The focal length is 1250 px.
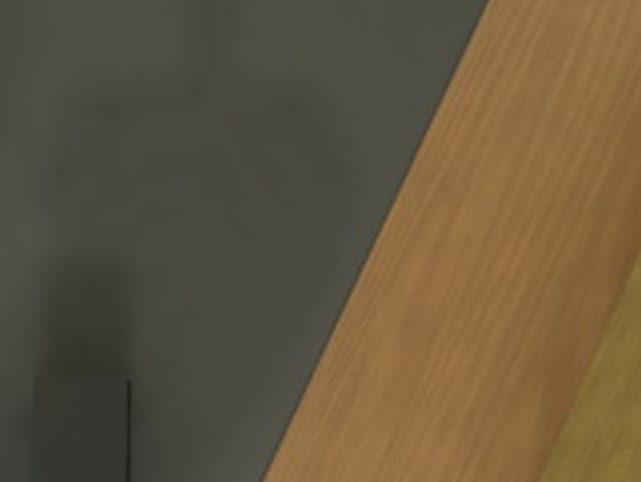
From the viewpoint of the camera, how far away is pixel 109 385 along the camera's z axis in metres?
0.397

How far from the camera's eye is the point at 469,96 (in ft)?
4.392

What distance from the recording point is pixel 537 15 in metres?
1.364

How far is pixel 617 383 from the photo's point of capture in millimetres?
1189

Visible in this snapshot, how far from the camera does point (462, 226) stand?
1.312 meters

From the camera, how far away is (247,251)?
17.73 inches
